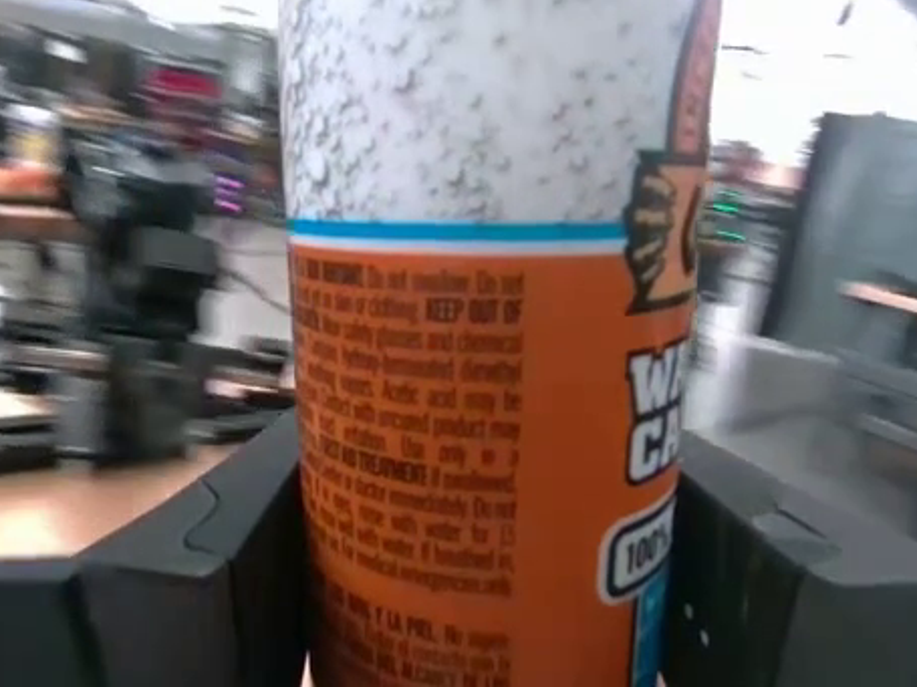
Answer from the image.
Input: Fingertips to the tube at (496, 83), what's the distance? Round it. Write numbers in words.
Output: seven centimetres
